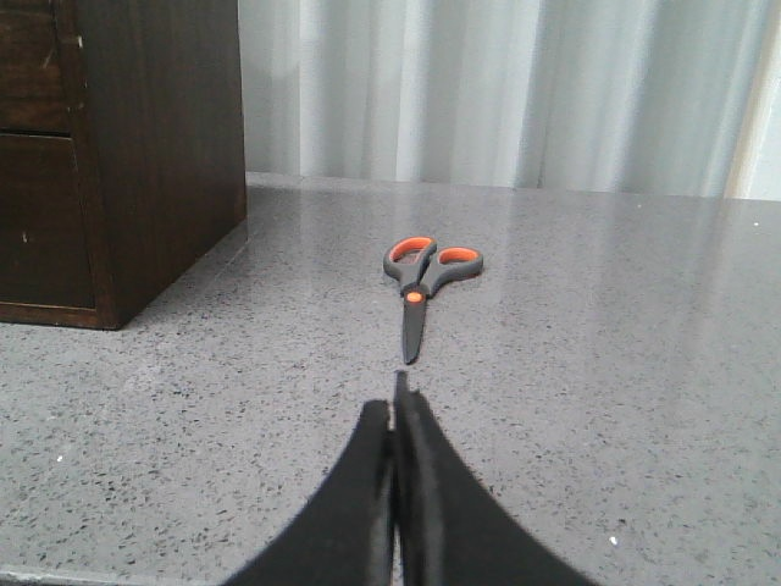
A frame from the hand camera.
Query: tcp to the drawer at pixel [44, 265] along the approach axis, how far
a) 8 centimeters
b) 13 centimeters
c) 38 centimeters
d) 23 centimeters
Result: d)
Query: Straight-line distance, gripper fingertips to the scissors at pixel [421, 271]?
a) 35 centimeters
b) 71 centimeters
c) 8 centimeters
d) 17 centimeters
Result: a)
Query: Please say if the drawer at pixel [44, 265] is on the left or right of the tool.
a) right
b) left
Result: b)
